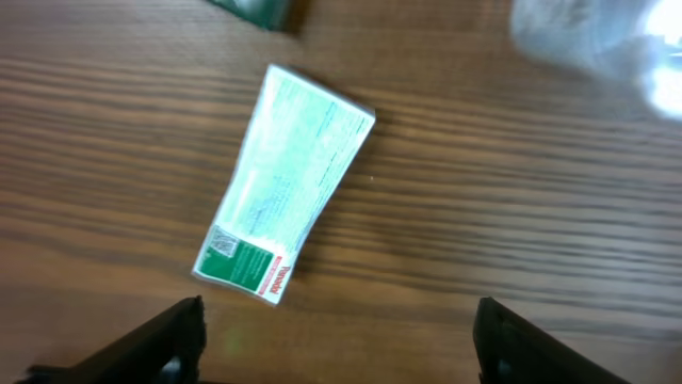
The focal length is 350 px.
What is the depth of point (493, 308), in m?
0.085
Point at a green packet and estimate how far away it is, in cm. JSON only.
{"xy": [271, 16], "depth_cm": 14.2}
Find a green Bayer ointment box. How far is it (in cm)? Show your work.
Pixel: (309, 126)
Endpoints: (234, 170), (325, 204)
Apparent size = √((325 − 234)² + (204 − 170)²) = 97 px
Physical size ≈ 4.5 cm
Depth = focal length × physical size / apparent size = 350 × 4.5 / 97 = 16.2 cm
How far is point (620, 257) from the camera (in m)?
0.199
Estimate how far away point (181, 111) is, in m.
0.179
